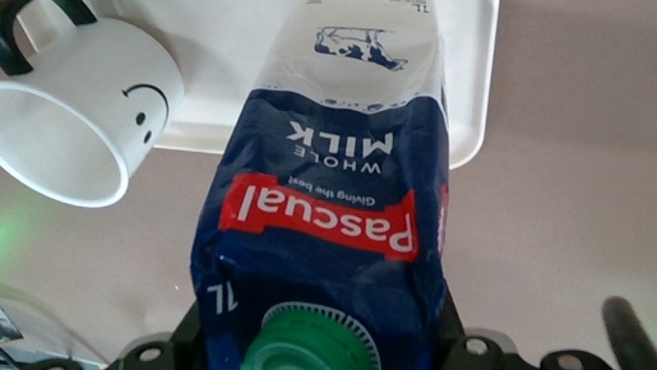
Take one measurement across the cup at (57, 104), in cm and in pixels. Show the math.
Physical size ≈ 11.3 cm
Opposite edges: (16, 177), (107, 19)
Apparent size = √((107 - 16)² + (177 - 19)²) = 182 px
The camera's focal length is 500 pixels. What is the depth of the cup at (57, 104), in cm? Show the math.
Distance from the camera = focal length × physical size / apparent size = 500 × 11.3 / 182 = 31.0 cm
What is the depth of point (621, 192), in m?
0.337
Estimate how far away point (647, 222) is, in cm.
35.1
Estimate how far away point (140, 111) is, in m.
0.293
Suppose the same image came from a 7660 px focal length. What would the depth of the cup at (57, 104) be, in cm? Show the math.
Distance from the camera = focal length × physical size / apparent size = 7660 × 11.3 / 182 = 475.6 cm
